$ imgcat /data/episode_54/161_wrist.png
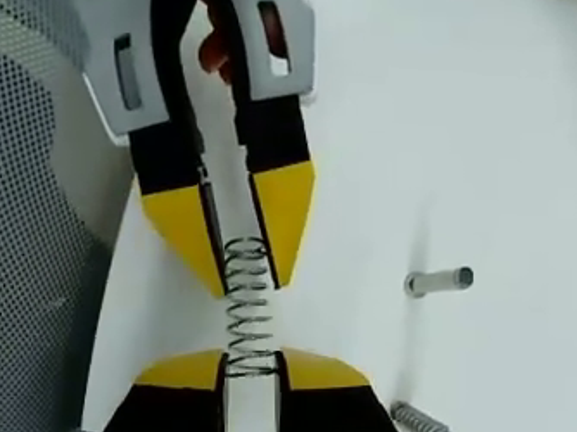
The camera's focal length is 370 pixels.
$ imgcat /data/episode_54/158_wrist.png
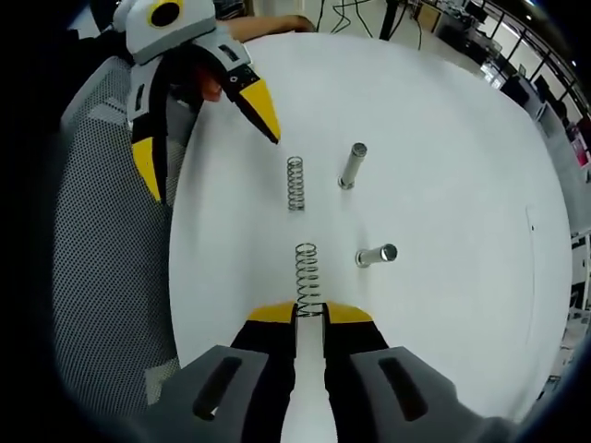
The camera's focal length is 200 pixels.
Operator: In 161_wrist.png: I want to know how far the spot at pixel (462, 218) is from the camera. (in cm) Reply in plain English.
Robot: It's 24.0 cm away.
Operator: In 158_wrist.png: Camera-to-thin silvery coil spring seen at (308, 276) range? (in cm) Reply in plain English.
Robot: 16.6 cm from the camera.
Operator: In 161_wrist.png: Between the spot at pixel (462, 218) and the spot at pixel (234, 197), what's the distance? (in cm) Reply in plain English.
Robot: Looks like 15.9 cm.
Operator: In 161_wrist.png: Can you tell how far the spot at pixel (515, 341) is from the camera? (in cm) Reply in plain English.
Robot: That's 22.4 cm.
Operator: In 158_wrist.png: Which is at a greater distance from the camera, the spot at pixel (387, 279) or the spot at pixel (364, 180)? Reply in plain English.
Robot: the spot at pixel (364, 180)
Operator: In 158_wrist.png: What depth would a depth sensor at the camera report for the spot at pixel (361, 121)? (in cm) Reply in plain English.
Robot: Its depth is about 21.5 cm.
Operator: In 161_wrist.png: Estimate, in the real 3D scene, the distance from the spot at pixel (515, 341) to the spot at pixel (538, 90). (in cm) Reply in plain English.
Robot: It comes to 23.4 cm.
